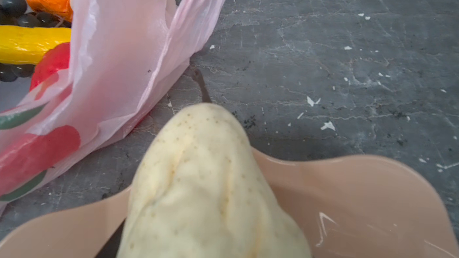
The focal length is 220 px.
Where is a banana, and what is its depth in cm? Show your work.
Location: (2, 44)
Endpoints: (2, 62), (5, 25)
Span in pixels = sqrt((5 - 2)^2 + (62 - 25)^2) = 37 px
True span: about 2.9 cm
Depth = focal length * true span / span in pixels = 220 * 2.9 / 37 = 17.2 cm
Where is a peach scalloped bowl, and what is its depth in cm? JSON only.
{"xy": [369, 213], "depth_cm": 10.3}
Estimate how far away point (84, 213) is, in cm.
10.9
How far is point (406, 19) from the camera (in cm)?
23.7
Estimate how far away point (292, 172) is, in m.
0.118
